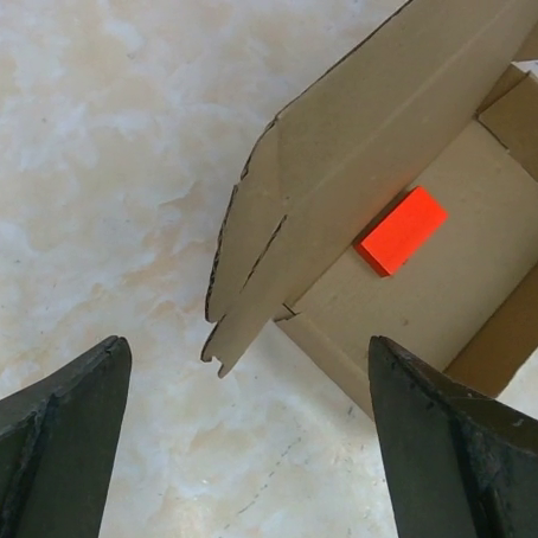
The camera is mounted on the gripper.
Which way must the camera pan, left or right, for the box @ (481, 160) to arrive at the middle of the frame? right
Cropping away the half of the image without the small red block @ (415, 218), which half would be kept, right or left? right
If the goal is to get the box @ (481, 160) nearer the photo's vertical midline, should I tap its left or right side? right
